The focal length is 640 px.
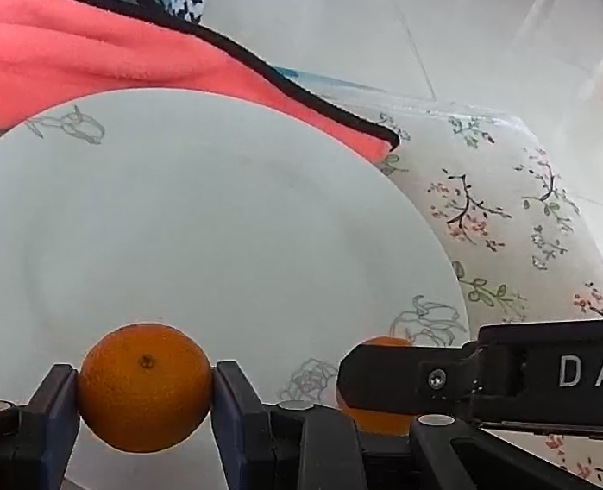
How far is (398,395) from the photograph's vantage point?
0.549 ft

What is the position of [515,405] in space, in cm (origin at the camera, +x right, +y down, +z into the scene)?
(4.6, 3.3, 12.7)

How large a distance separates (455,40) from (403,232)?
1.227m

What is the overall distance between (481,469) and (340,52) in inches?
44.05

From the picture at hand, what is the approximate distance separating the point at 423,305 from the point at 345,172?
77 mm

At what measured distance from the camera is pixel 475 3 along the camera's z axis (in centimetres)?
162.1

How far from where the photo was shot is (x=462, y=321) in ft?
0.844

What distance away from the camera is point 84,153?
10.10 inches

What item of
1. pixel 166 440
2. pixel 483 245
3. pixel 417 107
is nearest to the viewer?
pixel 166 440

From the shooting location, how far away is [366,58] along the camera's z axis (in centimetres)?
115.8

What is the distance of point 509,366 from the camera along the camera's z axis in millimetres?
128

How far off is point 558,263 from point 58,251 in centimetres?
26.6

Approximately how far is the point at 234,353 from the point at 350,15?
1.160m

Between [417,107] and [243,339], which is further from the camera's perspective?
[417,107]

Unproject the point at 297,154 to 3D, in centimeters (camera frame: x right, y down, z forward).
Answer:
(-0.2, -4.2, 30.2)

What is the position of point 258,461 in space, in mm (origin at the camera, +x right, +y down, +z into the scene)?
(-6, 35, 100)

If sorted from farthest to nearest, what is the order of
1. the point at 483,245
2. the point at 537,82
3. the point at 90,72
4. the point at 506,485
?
the point at 537,82 > the point at 483,245 > the point at 90,72 > the point at 506,485

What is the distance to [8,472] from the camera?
0.089m

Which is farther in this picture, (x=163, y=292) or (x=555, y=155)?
(x=555, y=155)

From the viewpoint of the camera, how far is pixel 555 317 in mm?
311

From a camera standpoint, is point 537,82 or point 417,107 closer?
point 417,107

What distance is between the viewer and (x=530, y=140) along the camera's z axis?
1.407 ft

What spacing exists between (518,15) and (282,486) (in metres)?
1.856
